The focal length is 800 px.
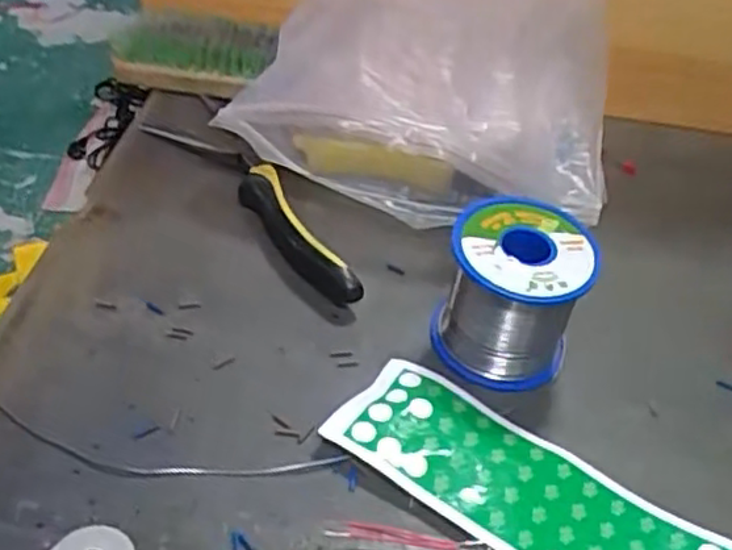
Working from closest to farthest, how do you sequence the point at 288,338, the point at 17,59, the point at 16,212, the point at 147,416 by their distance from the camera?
the point at 147,416 → the point at 288,338 → the point at 16,212 → the point at 17,59

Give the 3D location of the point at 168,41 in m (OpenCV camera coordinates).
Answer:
(-0.129, -0.153, 0.528)

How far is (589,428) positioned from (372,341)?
10.9cm

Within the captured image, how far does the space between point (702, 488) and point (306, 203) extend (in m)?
0.252

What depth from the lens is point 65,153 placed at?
6.012 feet

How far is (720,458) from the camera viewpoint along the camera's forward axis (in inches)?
14.14

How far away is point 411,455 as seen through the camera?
13.27 inches

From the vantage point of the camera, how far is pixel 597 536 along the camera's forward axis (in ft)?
1.064

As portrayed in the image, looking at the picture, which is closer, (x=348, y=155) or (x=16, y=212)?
(x=348, y=155)

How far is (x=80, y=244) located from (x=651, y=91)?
387 millimetres

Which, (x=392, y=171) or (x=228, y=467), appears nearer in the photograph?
(x=228, y=467)

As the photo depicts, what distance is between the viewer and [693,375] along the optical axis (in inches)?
15.56

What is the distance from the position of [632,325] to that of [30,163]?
65.02 inches

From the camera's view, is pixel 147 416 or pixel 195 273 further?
pixel 195 273

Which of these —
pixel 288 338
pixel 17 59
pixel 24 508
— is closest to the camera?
pixel 24 508

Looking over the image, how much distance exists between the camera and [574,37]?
460 millimetres

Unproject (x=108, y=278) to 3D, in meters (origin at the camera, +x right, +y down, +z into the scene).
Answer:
(-0.130, 0.002, 0.407)

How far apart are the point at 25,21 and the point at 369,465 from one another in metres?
2.375

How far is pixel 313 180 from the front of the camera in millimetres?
448

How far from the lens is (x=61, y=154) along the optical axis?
1829mm

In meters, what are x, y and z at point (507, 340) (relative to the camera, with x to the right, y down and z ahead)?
(0.064, 0.030, 0.362)

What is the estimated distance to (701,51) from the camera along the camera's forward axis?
1.761ft

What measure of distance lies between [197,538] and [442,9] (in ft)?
0.993
